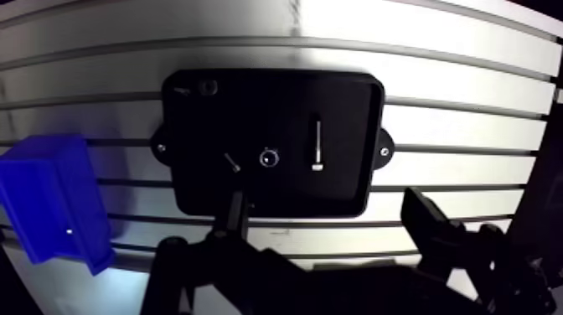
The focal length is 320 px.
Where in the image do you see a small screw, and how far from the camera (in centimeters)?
(233, 162), 31.2 centimeters

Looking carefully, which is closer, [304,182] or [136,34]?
[136,34]

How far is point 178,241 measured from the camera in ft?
0.39

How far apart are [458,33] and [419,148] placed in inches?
5.09

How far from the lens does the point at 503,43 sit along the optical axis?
10.08 inches

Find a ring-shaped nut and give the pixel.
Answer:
(269, 157)

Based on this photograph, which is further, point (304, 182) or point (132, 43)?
point (304, 182)

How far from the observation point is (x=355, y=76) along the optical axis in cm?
27.4

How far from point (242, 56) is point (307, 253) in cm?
24.1

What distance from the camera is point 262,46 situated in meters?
0.27

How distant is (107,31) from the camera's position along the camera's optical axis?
0.26 m

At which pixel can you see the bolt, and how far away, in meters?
[317,144], 0.300 meters

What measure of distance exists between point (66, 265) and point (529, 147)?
664 millimetres

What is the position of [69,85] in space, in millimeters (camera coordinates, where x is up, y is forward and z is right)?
(80, 285, -210)

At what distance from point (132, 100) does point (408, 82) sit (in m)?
0.27

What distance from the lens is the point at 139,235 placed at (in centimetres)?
37.4

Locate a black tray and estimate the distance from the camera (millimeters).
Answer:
[356,105], 288 millimeters

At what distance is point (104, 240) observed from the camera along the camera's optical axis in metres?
0.35

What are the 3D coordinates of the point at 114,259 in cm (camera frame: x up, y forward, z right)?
(-13.6, 39.2, -21.4)

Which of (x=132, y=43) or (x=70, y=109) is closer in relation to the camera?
(x=132, y=43)

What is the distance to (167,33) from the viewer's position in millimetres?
266
